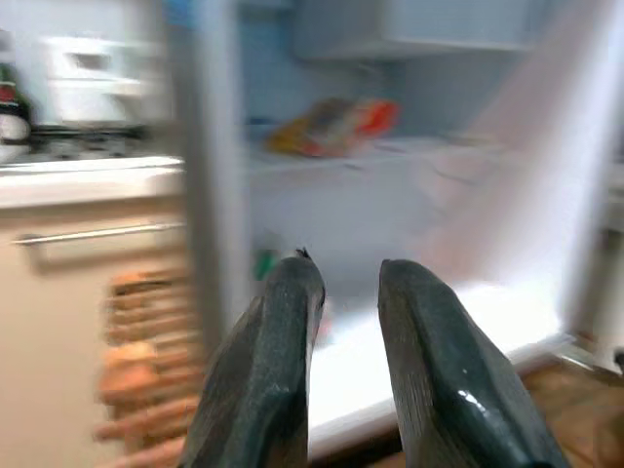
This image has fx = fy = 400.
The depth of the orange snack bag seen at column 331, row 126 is 15.4 in.
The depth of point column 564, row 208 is 17.7 in.
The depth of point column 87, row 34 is 33.1 in.
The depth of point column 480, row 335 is 2.6 in.
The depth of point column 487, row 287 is 21.6 in.
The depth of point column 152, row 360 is 18.0 in.
